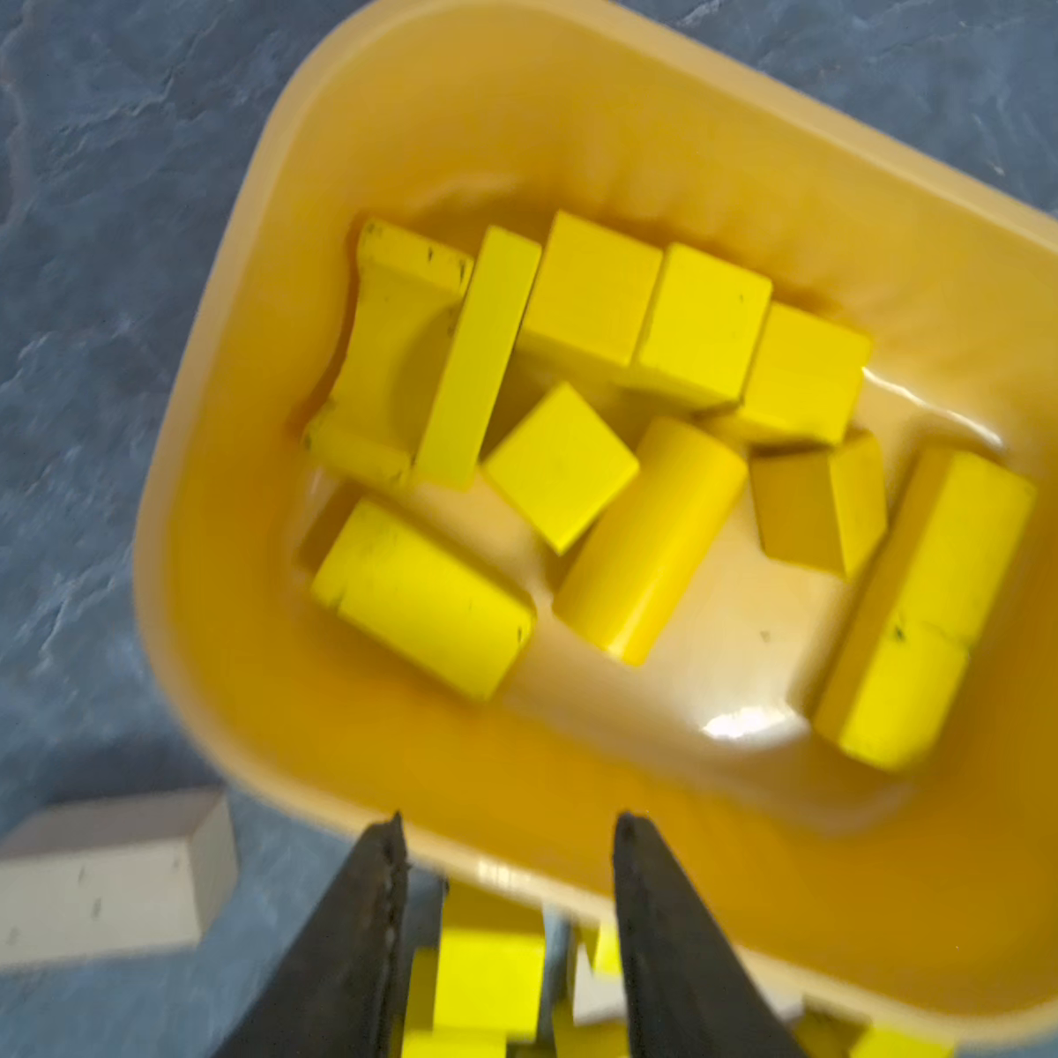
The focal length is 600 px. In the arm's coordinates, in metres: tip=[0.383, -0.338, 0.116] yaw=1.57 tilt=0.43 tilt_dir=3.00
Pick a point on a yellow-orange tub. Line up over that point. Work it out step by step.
Yellow-orange tub: at (227, 367)
Where the gripper would land: (478, 694)
Gap right in the image ≈ -0.053 m
Gap up in the image ≈ 0.080 m
Image right, in the arm's axes = (cos(yaw), sin(yaw)) = (cos(1.57), sin(1.57)) = (0.001, 1.000)
Image up, in the arm's axes = (-sin(yaw), cos(yaw)) = (-1.000, 0.001)
Move = gap right × image right + gap up × image up = -0.053 × (0.001, 1.000) + 0.080 × (-1.000, 0.001) = (-0.080, -0.053) m
New position = tip + move = (0.383, -0.338) + (-0.080, -0.053) = (0.303, -0.391) m
Length of the move = √((-0.080)² + (-0.053)²) = 0.096 m
Already lined up (within 0.02 m)? 0.096 ≥ 0.02, so no
